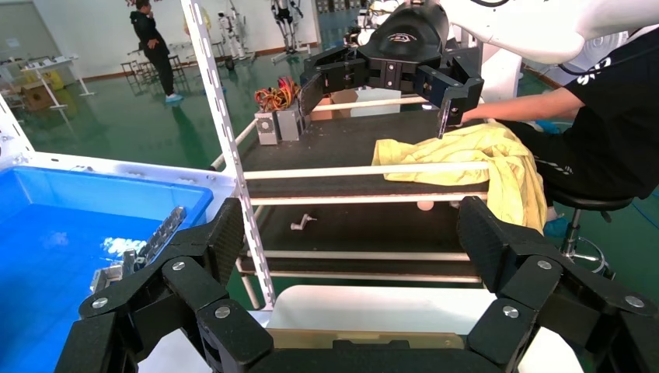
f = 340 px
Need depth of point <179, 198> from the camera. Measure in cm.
Approx. 55.3 centimeters
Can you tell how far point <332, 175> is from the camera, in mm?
Approx. 1249 millimeters
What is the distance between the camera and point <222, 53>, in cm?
Approx. 603.8 centimeters
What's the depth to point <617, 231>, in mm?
Approx. 2070 millimeters
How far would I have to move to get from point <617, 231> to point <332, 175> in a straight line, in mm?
Approx. 1974 millimeters
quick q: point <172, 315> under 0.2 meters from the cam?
Yes
